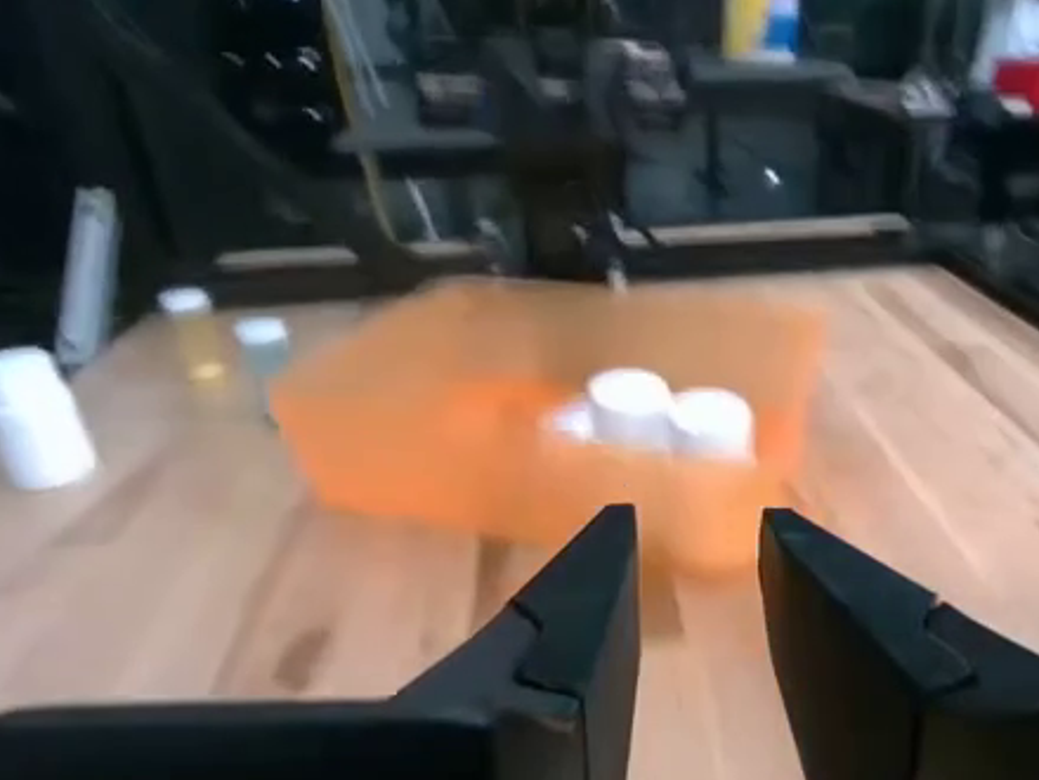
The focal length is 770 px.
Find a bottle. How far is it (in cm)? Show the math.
Pixel: (185, 303)
Opposite edges: (180, 290), (216, 379)
Size in the image = √((216 − 180)² + (379 − 290)²) = 96 px
True size ≈ 6.6 cm
Depth = focal length × true size / size in the image = 770 × 6.6 / 96 = 52.9 cm
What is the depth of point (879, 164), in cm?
274.5
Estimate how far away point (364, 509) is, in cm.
38.9
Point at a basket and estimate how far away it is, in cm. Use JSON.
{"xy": [473, 457], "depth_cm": 33.9}
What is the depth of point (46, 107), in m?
0.598
